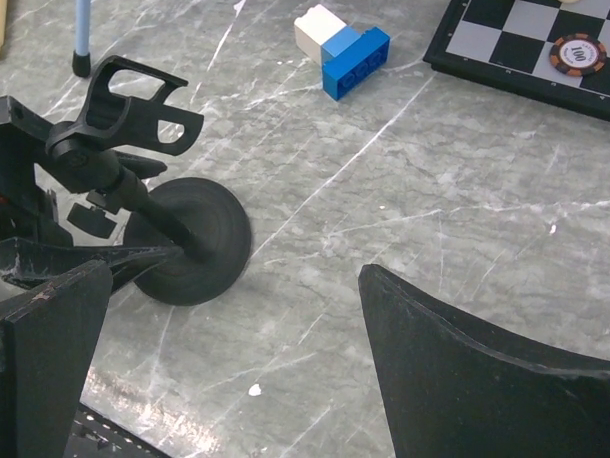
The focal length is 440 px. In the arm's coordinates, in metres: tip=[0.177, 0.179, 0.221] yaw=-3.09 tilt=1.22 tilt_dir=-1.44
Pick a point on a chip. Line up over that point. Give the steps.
Chip: at (577, 54)
Spot straight below the gripper: (298, 329)
Gap right in the image ≈ 0.239 m
Gap up in the image ≈ 0.212 m
Image right, in the arm's axes = (cos(yaw), sin(yaw)) = (cos(-3.09), sin(-3.09)) = (-0.999, -0.052)
Image up, in the arm's axes = (-sin(yaw), cos(yaw)) = (0.052, -0.999)
Move = gap right · image right + gap up · image up = 0.239 · (-0.999, -0.052) + 0.212 · (0.052, -0.999) = (-0.228, -0.224) m
New position = tip + move = (0.177, 0.179) + (-0.228, -0.224) = (-0.051, -0.045) m
Length of the move = √((-0.228)² + (-0.224)²) = 0.320 m
Lined up already (within 0.02 m)? 0.320 ≥ 0.02, so no
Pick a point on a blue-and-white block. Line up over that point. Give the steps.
Blue-and-white block: at (350, 53)
Spot straight below the gripper: (298, 329)
Gap right in the image ≈ 0.059 m
Gap up in the image ≈ 0.233 m
Image right, in the arm's axes = (cos(yaw), sin(yaw)) = (cos(-3.09), sin(-3.09)) = (-0.999, -0.052)
Image up, in the arm's axes = (-sin(yaw), cos(yaw)) = (0.052, -0.999)
Move = gap right · image right + gap up · image up = 0.059 · (-0.999, -0.052) + 0.233 · (0.052, -0.999) = (-0.047, -0.236) m
New position = tip + move = (0.177, 0.179) + (-0.047, -0.236) = (0.130, -0.057) m
Length of the move = √((-0.047)² + (-0.236)²) = 0.241 m
Lined up already (within 0.02 m)? 0.241 ≥ 0.02, so no
